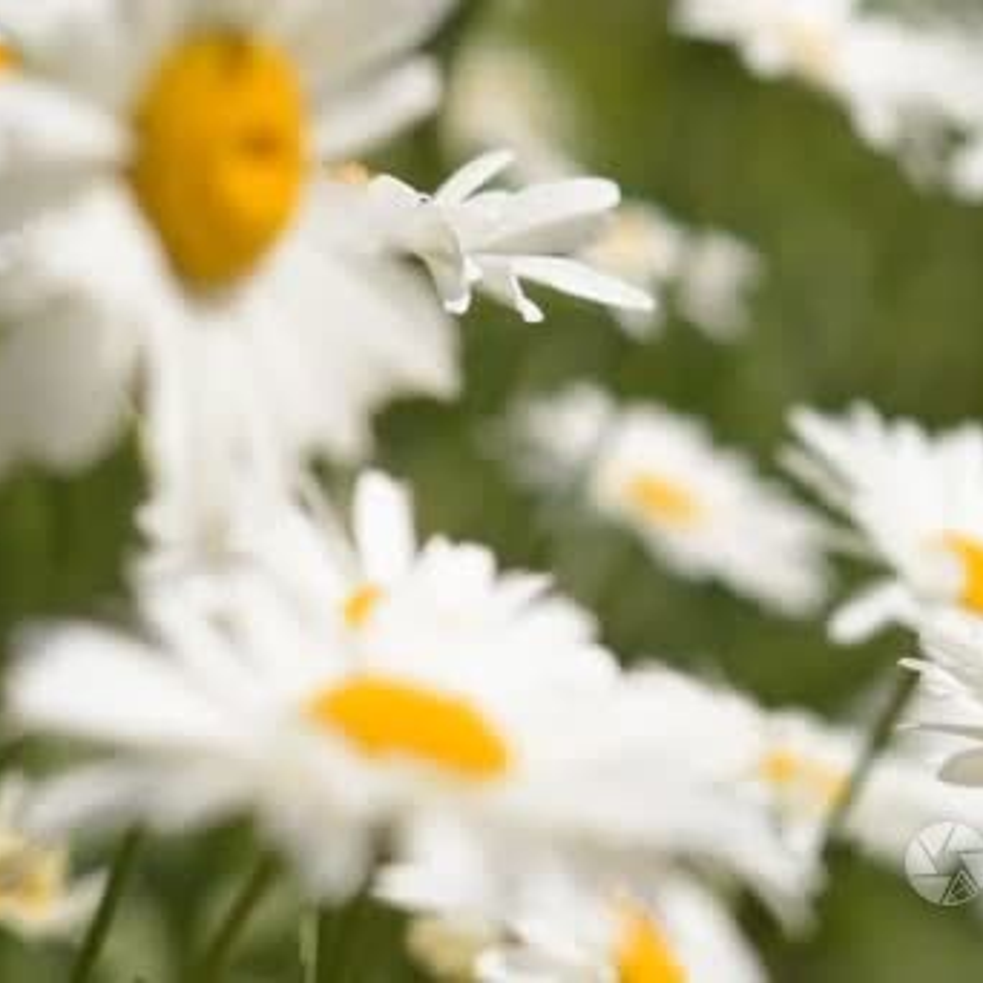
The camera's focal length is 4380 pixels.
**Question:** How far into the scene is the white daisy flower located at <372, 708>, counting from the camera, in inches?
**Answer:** 15.1 inches

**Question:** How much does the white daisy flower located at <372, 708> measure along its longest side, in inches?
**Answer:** 2.6 inches

